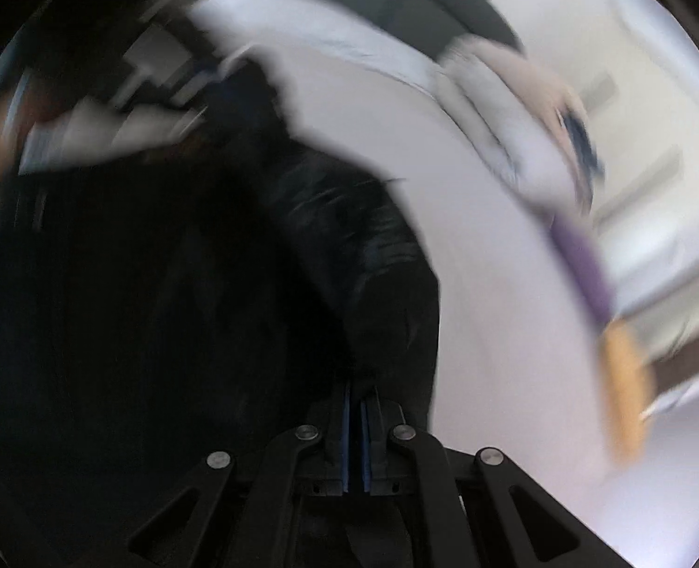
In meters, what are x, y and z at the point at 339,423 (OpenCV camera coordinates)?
(-0.003, 0.046, 0.087)

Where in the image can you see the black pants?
(266, 267)

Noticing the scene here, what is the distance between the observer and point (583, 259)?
2.348 ft

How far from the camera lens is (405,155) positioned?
41.2 cm

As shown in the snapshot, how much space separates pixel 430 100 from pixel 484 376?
3.147 ft

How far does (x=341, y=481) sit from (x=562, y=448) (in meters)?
0.416

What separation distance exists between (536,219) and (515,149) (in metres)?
0.251

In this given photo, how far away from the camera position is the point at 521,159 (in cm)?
71.2

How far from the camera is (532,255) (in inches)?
21.65

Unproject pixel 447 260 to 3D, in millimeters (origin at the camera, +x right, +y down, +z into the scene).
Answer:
(111, -28, 313)

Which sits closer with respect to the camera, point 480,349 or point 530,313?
point 480,349

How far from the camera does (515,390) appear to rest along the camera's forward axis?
0.892 feet

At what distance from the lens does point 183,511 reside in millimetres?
46

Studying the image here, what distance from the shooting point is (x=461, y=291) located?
0.298 meters

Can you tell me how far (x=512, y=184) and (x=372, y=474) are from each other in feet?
3.006

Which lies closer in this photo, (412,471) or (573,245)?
(412,471)

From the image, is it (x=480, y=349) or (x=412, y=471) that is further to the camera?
(x=480, y=349)

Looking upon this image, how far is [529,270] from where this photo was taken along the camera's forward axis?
482mm
